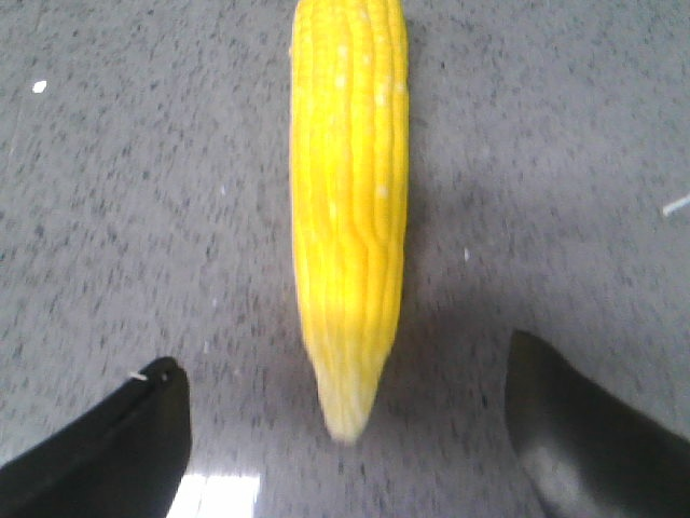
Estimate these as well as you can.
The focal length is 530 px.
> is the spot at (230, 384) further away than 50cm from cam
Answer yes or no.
No.
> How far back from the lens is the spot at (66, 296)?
22.2cm.
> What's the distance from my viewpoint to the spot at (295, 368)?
22.5cm.
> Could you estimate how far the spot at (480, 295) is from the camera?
24.1cm.
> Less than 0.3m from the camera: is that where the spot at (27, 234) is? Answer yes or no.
Yes.
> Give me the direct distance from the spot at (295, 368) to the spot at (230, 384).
2.8cm.
